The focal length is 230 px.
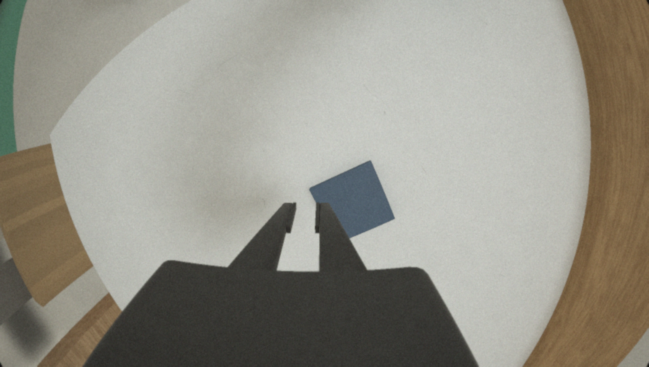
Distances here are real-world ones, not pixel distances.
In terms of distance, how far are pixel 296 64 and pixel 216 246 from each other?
0.249 metres

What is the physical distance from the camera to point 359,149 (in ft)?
0.783

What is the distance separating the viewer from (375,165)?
0.242 meters

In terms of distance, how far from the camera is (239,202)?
0.858 ft

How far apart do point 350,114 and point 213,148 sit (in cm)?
16.1

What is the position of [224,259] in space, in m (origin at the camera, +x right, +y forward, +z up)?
(-0.138, 0.286, -0.105)

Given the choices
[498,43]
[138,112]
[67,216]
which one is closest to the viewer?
[498,43]

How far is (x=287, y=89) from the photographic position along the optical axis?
22.5 cm

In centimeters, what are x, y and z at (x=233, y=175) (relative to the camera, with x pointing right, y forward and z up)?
(-10.5, 25.3, 0.9)

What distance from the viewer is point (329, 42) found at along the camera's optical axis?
210 mm

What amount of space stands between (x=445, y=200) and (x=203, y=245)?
12.60 inches

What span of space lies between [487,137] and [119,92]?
510 millimetres

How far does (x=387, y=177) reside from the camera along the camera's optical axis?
9.65 inches

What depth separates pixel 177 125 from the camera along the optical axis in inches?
9.42

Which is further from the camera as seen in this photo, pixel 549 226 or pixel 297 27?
pixel 549 226

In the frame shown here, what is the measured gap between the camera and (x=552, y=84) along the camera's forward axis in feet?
0.639
